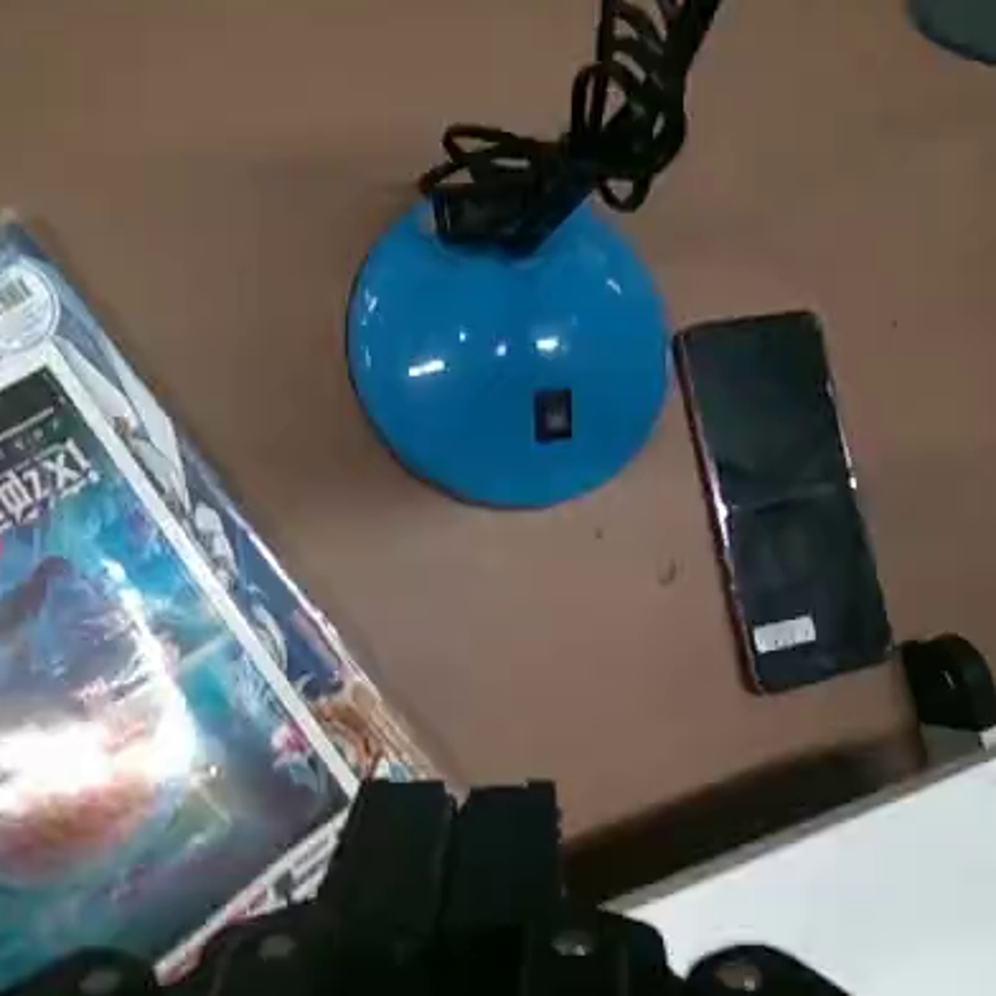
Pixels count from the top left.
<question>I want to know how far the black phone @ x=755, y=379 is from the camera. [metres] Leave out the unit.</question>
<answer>0.45</answer>
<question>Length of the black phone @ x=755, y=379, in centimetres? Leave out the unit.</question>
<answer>17</answer>
